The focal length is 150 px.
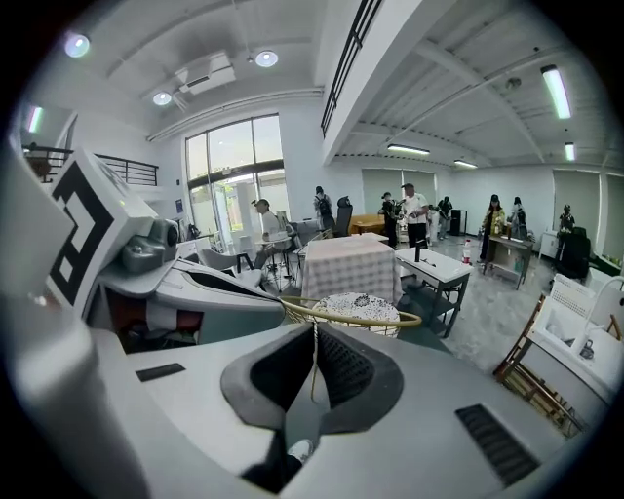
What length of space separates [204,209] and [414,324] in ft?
19.79

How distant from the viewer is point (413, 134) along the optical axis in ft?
8.10

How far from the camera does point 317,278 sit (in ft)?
3.25

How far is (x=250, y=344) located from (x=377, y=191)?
208.82 inches

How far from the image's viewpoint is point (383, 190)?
4497 millimetres

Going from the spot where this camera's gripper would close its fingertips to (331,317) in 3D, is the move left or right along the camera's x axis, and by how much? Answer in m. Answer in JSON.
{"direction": "right", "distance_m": 0.042}

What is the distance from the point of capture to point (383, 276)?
39.13 inches

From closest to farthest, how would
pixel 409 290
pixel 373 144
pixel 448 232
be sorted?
pixel 409 290 < pixel 373 144 < pixel 448 232

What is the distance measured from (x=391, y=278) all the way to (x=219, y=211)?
18.035ft

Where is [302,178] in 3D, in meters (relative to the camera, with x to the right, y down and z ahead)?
(-0.378, -2.191, 4.269)

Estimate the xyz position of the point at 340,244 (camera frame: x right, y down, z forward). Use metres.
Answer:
(0.228, -0.049, 1.283)

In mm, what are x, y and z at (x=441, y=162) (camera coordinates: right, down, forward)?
(4624, -3211, 3917)

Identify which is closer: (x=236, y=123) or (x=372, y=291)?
(x=372, y=291)

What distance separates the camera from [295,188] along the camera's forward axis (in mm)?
4336

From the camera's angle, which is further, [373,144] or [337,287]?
[373,144]

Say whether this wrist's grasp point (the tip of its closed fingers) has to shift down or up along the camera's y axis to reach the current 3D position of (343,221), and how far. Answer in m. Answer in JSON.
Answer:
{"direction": "up", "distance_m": 0.495}

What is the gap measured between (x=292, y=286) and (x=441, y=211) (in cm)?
528.8

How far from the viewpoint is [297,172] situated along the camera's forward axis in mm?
4213

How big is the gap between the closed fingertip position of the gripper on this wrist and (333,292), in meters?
0.96

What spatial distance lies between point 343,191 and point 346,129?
93.25 inches

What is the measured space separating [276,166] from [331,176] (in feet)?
6.04

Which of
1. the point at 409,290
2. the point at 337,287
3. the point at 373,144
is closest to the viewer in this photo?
the point at 337,287

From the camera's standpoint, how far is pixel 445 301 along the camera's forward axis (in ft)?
3.27

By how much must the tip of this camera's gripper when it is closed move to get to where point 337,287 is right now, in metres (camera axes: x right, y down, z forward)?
(0.169, 0.219, 0.909)

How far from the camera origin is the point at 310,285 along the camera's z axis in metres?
1.00

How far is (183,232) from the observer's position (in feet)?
12.65

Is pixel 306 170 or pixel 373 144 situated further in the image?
pixel 306 170
